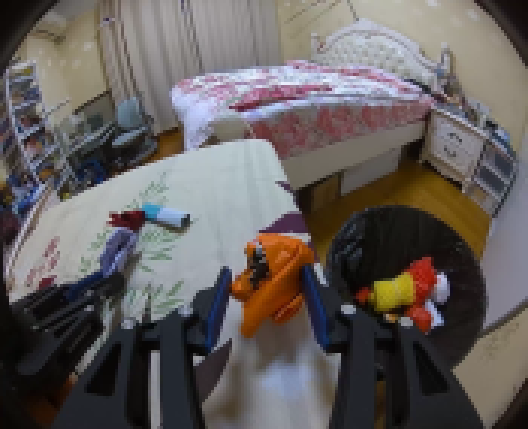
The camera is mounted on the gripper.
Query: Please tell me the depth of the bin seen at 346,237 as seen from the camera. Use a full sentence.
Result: As far as I can tell, the bin seen at 346,237 is 254 mm from the camera.
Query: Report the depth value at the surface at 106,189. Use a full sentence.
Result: In this image, the depth of the surface at 106,189 is roughly 306 mm.
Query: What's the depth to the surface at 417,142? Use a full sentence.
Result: The camera is separated from the surface at 417,142 by 1370 mm.
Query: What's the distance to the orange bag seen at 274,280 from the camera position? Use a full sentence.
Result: Looking through the camera, the orange bag seen at 274,280 is about 107 mm away.
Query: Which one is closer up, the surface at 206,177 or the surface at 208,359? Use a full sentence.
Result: Looking at the surface at 206,177 and the surface at 208,359, the camera sits closer to the surface at 208,359.
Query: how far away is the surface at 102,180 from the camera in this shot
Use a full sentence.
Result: The distance between the lens and the surface at 102,180 is 1447 mm.
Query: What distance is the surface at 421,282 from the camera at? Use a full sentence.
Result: The z-distance from the camera to the surface at 421,282 is 234 mm.
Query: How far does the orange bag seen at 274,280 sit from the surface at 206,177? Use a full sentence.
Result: The actual distance between the surface at 206,177 and the orange bag seen at 274,280 is close to 206 mm.
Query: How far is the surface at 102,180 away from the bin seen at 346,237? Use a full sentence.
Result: The real-world distance between the surface at 102,180 and the bin seen at 346,237 is approximately 2105 mm.
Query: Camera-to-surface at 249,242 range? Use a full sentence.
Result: Along the camera's viewing axis, the surface at 249,242 is 122 mm out.
